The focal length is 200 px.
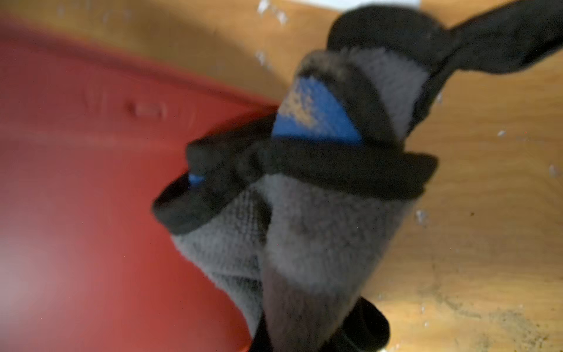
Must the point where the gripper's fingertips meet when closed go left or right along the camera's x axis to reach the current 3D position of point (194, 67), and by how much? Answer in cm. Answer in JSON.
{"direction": "left", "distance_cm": 4.7}

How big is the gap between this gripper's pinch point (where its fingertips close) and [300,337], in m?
0.040

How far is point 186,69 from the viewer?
103mm

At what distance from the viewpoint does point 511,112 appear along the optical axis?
0.105m

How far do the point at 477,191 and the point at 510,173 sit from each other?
20 mm

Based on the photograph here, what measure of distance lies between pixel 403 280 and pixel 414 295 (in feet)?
0.034

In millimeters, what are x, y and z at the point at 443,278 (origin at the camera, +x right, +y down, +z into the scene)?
(91, 54, 111)

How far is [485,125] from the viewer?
105 mm

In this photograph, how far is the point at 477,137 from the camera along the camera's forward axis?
106 millimetres

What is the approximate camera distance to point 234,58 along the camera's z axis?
10.3 cm

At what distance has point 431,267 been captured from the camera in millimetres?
110

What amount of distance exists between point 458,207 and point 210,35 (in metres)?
0.158

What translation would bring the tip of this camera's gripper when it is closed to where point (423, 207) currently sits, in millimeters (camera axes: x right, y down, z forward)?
(76, -34, 13)

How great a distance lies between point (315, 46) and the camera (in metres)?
0.102

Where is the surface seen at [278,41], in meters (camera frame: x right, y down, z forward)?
(-0.002, -0.065, 0.102)

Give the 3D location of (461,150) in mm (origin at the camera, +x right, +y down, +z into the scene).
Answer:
(96, -12, 106)

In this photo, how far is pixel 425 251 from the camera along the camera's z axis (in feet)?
0.360

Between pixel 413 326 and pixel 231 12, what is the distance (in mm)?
189

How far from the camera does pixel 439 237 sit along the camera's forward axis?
0.109 meters

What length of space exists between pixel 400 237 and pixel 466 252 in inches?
1.51

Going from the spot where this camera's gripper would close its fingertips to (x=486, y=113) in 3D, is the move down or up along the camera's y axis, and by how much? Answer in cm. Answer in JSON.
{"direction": "up", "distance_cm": 8.1}

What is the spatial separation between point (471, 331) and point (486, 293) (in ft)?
0.073
